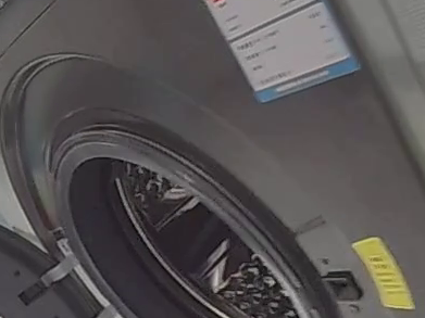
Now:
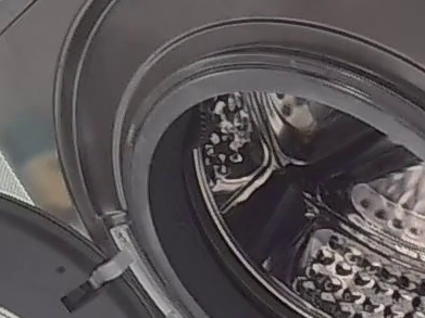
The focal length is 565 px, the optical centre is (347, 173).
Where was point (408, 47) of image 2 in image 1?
[188, 136]
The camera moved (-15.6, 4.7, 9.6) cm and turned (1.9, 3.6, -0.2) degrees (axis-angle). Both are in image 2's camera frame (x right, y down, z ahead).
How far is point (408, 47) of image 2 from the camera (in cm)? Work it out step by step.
In image 1: (188, 136)
Lens distortion: small
With the camera's turn undone = (188, 136) rotated by (-1.9, -3.6, 0.2) degrees = (149, 154)
Disparity in x = 149 - 408 = -259 px
Pixels from centre = 149 - 347 = -198 px
Depth = (focal length × move right - pixels from centre × move ahead) / disparity = (565 × (-15.6) - (-198) × 9.6) / (-259) = (-8814 - (-1900.8)) / (-259) = -6913.2 / (-259) = 26.7 cm
